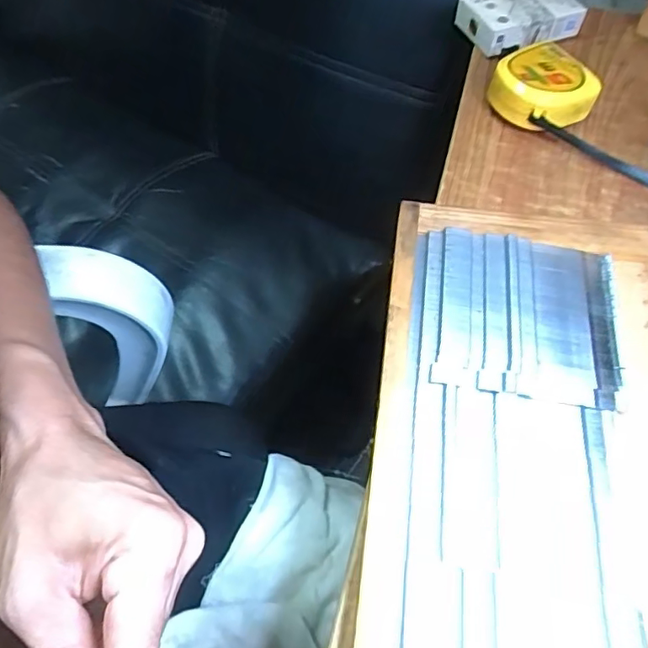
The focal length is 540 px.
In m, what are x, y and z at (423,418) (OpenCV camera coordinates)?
(0.051, 0.048, 0.277)

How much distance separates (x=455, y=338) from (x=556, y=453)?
0.08 metres

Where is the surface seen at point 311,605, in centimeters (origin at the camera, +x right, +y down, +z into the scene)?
(-0.9, 20.6, 39.8)

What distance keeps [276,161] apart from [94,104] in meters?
0.38

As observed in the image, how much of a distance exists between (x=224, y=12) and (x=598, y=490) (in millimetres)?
813

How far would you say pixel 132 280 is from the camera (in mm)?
477

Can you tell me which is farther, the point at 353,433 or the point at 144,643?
the point at 353,433

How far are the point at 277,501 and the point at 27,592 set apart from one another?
238 millimetres

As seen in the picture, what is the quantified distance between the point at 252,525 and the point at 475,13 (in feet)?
1.47

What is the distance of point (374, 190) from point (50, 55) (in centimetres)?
69.3

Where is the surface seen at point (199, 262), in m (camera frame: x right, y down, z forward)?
(-0.179, -0.089, 0.777)

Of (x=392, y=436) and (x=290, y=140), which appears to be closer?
(x=392, y=436)

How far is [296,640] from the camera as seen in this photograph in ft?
1.27

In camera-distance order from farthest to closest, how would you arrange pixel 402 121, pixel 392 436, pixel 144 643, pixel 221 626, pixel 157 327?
pixel 402 121
pixel 157 327
pixel 221 626
pixel 392 436
pixel 144 643

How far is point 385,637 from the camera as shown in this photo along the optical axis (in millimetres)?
231

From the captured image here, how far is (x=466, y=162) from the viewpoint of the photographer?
0.39 m

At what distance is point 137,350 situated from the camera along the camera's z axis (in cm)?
54.5

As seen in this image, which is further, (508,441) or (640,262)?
(640,262)

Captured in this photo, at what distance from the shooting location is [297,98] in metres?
0.85

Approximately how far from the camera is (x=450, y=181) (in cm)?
37.7

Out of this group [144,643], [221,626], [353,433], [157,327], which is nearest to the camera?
[144,643]

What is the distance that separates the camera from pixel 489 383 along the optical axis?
286mm

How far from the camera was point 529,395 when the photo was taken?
0.931ft
